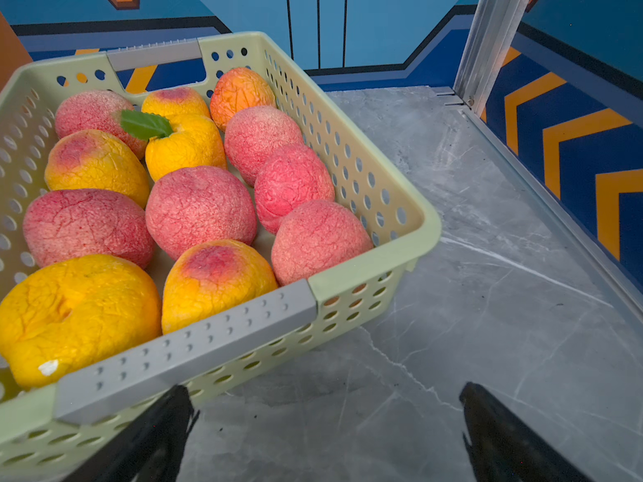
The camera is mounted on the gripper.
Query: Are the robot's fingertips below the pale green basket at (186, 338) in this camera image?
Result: Yes
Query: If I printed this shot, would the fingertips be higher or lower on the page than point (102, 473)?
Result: Higher
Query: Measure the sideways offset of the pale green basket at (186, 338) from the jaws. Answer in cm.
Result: Left: 4.5 cm
